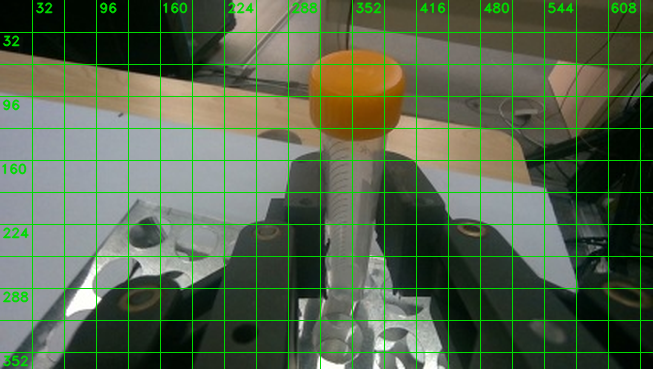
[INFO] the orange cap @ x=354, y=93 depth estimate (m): 0.06
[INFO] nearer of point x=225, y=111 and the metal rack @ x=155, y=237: metal rack @ x=155, y=237
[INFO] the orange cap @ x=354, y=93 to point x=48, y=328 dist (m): 0.14
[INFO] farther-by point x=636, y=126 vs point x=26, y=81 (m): 0.56
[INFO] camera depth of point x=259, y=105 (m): 0.38
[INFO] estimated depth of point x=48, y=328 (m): 0.12
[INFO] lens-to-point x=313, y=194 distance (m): 0.08
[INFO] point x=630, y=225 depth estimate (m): 1.00
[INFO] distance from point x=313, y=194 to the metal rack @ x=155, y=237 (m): 0.11
